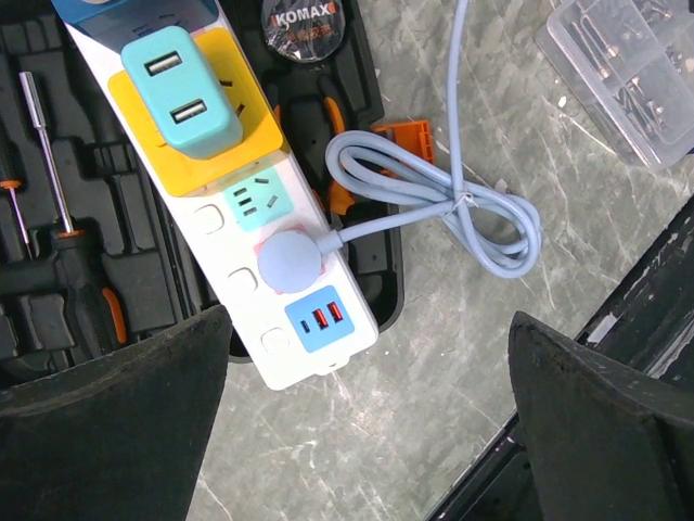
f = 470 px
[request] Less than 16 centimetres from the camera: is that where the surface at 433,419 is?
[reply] No
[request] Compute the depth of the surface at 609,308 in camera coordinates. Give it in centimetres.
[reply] About 36.5 centimetres
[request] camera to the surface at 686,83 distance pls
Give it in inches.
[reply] About 12.8 inches
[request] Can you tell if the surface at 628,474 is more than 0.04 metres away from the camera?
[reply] Yes
